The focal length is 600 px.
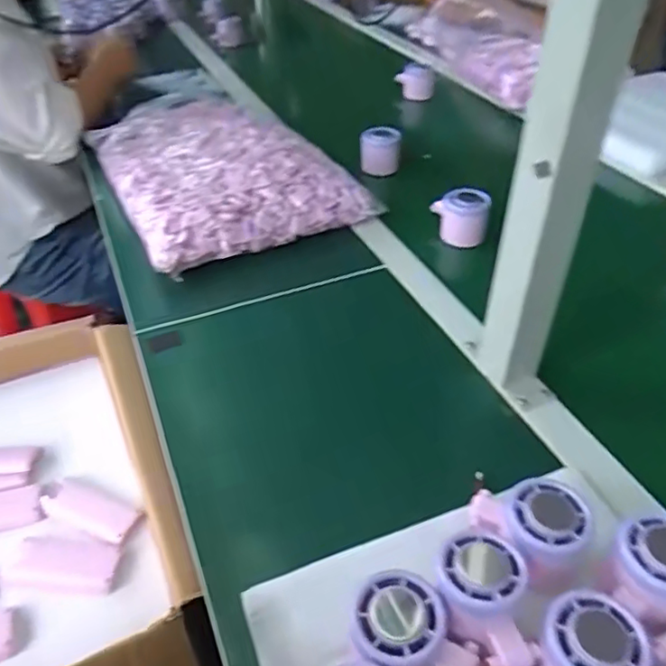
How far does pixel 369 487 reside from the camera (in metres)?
0.73

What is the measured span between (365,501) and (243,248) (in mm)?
341

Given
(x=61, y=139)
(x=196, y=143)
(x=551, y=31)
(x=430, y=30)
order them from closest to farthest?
(x=551, y=31) → (x=196, y=143) → (x=61, y=139) → (x=430, y=30)

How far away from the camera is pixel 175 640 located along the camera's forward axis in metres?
0.49

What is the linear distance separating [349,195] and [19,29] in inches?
23.97

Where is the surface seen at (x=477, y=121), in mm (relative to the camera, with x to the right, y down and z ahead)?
(295, -431, 1215)

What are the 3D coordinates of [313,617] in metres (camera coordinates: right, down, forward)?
(-0.013, 0.187, 0.393)

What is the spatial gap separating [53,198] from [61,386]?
48.3cm

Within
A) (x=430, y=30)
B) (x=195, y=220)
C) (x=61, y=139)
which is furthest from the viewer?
(x=430, y=30)

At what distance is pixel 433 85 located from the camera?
1.15 meters

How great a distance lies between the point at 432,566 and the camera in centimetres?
36.4

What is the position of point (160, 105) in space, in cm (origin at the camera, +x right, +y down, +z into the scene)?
(-29.2, -38.5, 100.8)

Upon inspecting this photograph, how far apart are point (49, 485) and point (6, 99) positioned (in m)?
0.62

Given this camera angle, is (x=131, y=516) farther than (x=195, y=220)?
No

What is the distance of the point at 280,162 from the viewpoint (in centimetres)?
76.7

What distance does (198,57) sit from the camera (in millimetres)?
1634

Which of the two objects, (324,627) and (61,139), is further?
(61,139)

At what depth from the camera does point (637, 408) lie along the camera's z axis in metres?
0.84

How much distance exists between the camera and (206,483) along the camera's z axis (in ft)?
2.25

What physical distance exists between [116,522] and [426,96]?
99.5cm

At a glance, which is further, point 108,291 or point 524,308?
point 108,291

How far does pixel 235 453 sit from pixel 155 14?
1.30m

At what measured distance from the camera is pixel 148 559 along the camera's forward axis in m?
0.56
